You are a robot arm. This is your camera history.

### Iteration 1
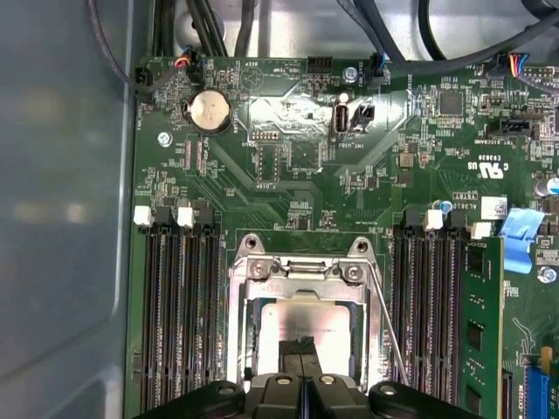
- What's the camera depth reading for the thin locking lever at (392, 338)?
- The thin locking lever at (392, 338) sits 17.0 cm from the camera.
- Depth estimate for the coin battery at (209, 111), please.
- The coin battery at (209, 111) appears at a camera distance of 17.2 cm.
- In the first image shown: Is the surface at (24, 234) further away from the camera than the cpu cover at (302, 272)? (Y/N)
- N.
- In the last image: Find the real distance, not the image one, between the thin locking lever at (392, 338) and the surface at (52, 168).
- The distance separating the thin locking lever at (392, 338) and the surface at (52, 168) is roughly 16.5 cm.

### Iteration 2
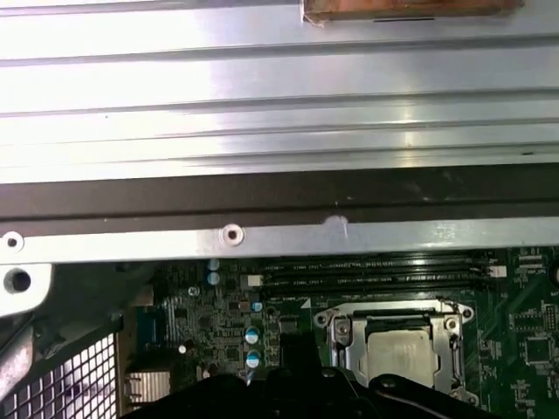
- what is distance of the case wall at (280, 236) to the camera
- The distance between the camera and the case wall at (280, 236) comes out to 7.6 cm.
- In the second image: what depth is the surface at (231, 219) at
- The surface at (231, 219) sits 7.6 cm from the camera.
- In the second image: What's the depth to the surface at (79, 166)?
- The z-distance from the camera to the surface at (79, 166) is 25.9 cm.
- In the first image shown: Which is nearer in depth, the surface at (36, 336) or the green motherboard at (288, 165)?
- In the depth comparison of the surface at (36, 336) and the green motherboard at (288, 165), the closer one is the surface at (36, 336).
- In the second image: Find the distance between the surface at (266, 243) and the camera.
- The surface at (266, 243) sits 7.6 cm from the camera.
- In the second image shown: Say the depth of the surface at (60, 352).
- The depth of the surface at (60, 352) is 13.8 cm.
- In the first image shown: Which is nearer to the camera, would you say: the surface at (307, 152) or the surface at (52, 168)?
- Comparing the surface at (307, 152) with the surface at (52, 168), the nearer to the camera is the surface at (52, 168).
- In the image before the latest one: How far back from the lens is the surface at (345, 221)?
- Along the camera's viewing axis, the surface at (345, 221) is 17.5 cm out.
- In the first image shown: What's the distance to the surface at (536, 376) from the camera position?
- The range from the camera to the surface at (536, 376) is 16.5 cm.
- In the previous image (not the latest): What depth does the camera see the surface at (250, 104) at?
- The surface at (250, 104) has a depth from the camera of 17.8 cm.
